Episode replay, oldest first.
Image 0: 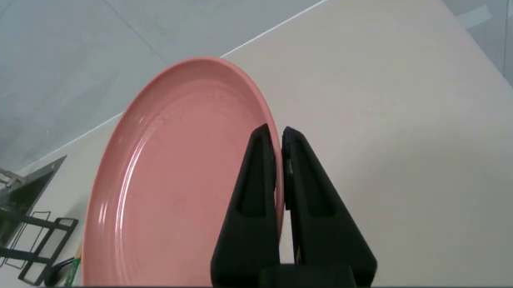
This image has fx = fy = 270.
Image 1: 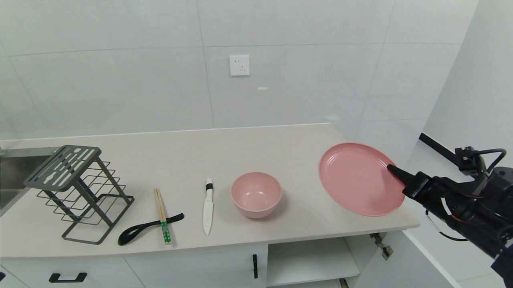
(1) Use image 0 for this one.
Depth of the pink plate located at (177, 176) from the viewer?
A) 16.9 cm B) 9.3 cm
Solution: A
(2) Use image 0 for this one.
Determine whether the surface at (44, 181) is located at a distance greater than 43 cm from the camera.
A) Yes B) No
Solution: A
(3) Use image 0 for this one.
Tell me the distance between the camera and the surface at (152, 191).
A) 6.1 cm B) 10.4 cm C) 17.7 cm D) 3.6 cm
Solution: C
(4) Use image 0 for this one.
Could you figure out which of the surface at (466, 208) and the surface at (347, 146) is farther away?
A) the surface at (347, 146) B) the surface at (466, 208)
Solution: A
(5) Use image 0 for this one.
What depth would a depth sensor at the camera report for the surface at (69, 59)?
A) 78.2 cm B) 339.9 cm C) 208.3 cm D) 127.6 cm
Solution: A
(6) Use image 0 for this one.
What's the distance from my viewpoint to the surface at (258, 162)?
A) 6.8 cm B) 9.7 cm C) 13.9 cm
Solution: B
